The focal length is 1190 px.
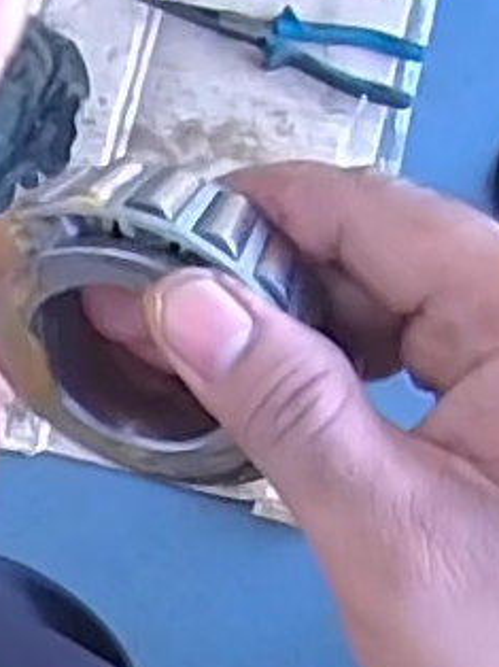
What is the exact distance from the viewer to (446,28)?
896mm

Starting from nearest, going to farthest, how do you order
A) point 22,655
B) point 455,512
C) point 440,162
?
1. point 455,512
2. point 22,655
3. point 440,162

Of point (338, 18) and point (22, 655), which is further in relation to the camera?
point (338, 18)

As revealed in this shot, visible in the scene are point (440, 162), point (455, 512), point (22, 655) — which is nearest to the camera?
point (455, 512)

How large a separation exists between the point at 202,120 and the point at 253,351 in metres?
0.666

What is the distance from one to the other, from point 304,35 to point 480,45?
0.135 meters

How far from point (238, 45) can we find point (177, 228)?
68.4 centimetres

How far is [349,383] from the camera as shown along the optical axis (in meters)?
0.200

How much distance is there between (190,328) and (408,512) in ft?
0.158

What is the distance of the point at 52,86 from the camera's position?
0.849 meters

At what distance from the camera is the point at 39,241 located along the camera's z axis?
0.707ft

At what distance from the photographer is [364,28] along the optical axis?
887mm

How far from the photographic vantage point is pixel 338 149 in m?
0.848

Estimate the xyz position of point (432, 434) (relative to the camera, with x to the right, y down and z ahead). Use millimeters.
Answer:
(31, 17, 202)

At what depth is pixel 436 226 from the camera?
203 millimetres

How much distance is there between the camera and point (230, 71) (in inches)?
34.05

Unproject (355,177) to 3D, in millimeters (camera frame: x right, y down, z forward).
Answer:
(19, -27, 215)

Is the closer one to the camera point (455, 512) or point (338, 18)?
point (455, 512)

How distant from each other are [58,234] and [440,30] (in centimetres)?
73.0

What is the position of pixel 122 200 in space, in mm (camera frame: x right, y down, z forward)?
(-22, -23, 211)

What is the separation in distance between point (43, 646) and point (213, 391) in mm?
369

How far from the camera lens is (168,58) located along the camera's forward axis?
0.867 metres
